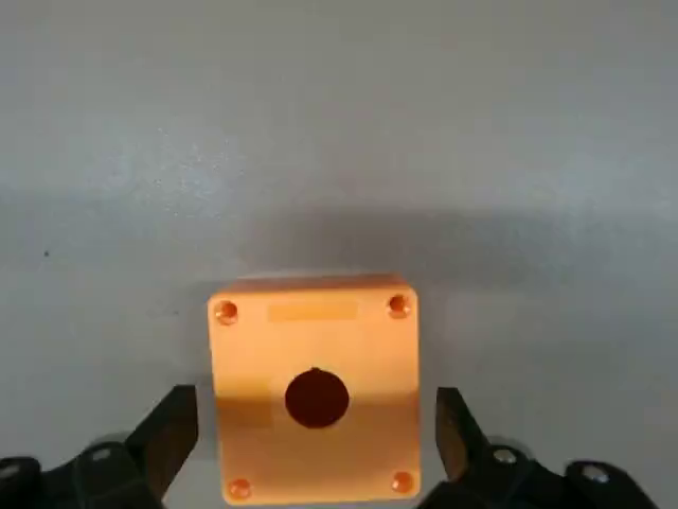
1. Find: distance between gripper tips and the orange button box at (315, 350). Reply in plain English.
The orange button box at (315, 350) is located 2.5 cm from the end effector's fingertips.
